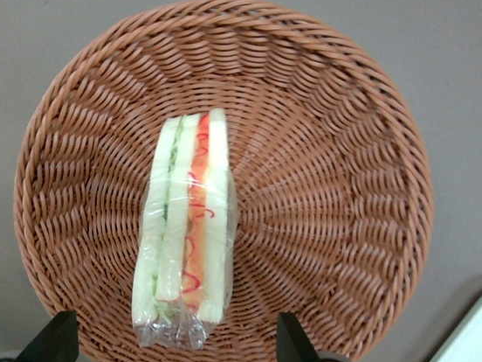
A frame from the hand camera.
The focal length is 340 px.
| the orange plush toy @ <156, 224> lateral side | Not found. |
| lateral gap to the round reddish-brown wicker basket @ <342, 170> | Right 4.8 in. |
